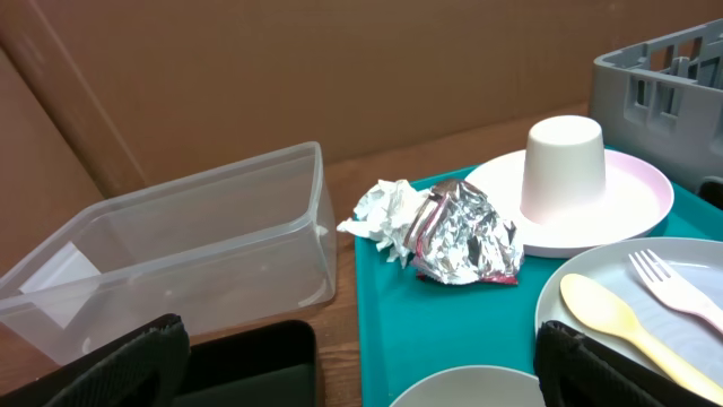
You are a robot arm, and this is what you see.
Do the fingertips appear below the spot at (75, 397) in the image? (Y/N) N
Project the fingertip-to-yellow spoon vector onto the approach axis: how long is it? 12.5 cm
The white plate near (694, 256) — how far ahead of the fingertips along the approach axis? 14.7 cm
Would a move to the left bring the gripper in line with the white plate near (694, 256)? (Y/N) N
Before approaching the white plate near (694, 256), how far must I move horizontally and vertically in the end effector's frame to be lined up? 23.7 cm right and 7.5 cm down
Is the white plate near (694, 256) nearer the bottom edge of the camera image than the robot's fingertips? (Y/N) N
